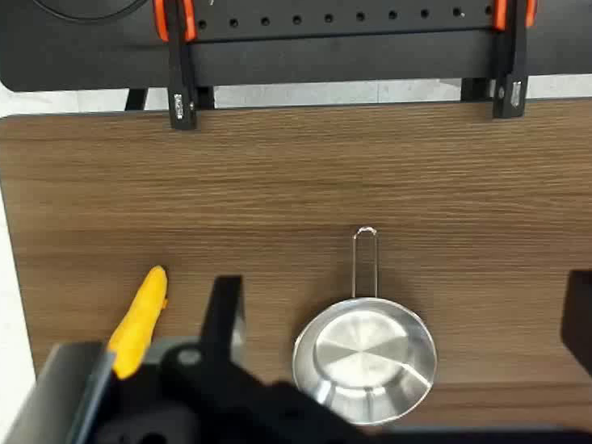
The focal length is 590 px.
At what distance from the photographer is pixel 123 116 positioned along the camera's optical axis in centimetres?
51.0

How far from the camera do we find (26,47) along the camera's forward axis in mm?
488

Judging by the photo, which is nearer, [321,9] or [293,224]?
[321,9]

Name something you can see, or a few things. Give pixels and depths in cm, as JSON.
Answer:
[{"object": "black pegboard table", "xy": [353, 56], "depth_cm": 48.4}]

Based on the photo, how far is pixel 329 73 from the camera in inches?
19.24

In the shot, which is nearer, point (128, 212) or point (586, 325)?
point (586, 325)

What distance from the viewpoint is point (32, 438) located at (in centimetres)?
9.2

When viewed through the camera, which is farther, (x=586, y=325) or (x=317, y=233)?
(x=317, y=233)

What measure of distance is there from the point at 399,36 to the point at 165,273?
0.980ft

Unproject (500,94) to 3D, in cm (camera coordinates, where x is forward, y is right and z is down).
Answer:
(47.3, 16.4, -10.3)

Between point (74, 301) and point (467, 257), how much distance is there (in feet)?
1.240

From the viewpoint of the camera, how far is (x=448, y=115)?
501 millimetres

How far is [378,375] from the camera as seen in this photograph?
1.914ft

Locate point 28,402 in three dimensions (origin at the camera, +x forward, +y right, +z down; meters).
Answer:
(0.100, -0.045, 0.030)

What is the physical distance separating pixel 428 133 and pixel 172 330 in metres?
0.309

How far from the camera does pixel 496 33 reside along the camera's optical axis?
18.65 inches

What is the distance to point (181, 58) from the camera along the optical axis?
459 millimetres

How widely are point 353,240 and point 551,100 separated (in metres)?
0.207
